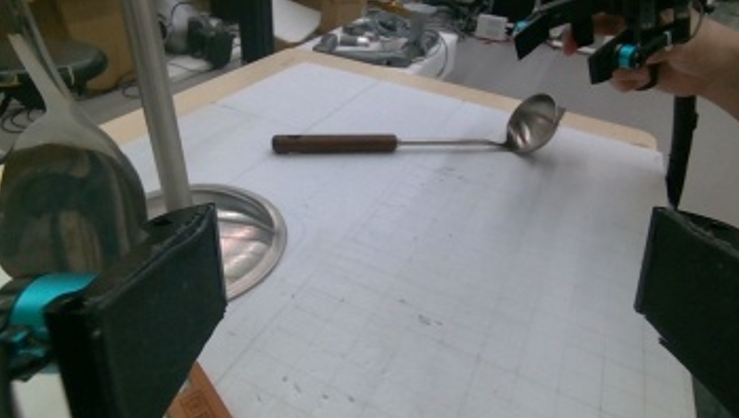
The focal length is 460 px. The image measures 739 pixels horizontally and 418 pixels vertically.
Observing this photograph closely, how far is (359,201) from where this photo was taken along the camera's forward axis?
406 millimetres

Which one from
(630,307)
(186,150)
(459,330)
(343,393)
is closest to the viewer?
(343,393)

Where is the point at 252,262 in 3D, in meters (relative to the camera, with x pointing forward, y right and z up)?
(0.329, -0.083, -0.038)

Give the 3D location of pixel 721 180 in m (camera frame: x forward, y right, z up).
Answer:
(1.759, 1.398, 0.113)

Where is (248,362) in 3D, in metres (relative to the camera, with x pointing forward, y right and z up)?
(0.268, -0.070, -0.088)

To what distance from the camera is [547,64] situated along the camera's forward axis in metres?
2.751

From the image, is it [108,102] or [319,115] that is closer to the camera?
[319,115]

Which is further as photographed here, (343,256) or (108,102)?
(108,102)

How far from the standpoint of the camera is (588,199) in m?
0.435

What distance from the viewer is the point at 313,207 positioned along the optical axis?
0.393 meters

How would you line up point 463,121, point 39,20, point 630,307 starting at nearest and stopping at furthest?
point 630,307 → point 463,121 → point 39,20

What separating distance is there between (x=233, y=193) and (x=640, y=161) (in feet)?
1.457

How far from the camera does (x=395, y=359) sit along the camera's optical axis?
0.904ft

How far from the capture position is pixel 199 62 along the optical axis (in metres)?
2.329

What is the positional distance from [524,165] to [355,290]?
0.845ft

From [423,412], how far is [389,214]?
179 mm

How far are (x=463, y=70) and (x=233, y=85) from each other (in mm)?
2134

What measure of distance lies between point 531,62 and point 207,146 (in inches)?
107.32

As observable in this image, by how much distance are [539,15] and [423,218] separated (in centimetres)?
20.2

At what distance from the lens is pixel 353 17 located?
2.809 metres

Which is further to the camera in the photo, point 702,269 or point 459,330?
point 459,330

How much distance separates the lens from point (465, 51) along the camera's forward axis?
284.6 cm

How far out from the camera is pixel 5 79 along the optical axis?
1069mm
